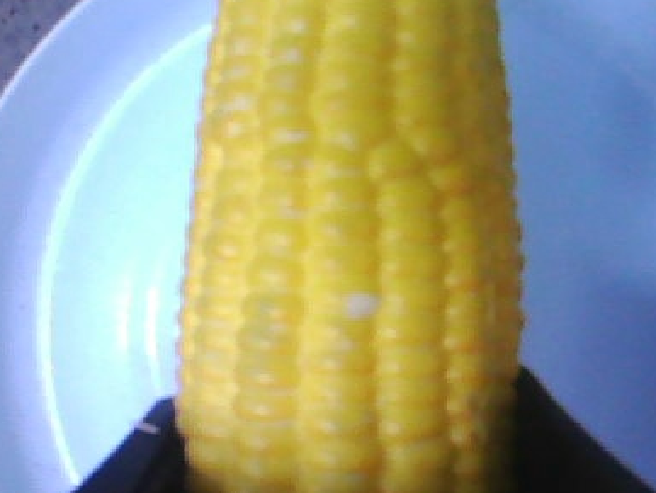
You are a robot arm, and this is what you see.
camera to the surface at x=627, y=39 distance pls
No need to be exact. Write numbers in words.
Sixteen centimetres
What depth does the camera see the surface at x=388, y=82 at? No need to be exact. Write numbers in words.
Ten centimetres
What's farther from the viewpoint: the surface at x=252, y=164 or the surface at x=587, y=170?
The surface at x=587, y=170
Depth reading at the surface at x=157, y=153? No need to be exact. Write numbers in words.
Nineteen centimetres
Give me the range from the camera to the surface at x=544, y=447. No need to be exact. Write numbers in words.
Ten centimetres
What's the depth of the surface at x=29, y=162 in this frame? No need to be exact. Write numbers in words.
Nineteen centimetres
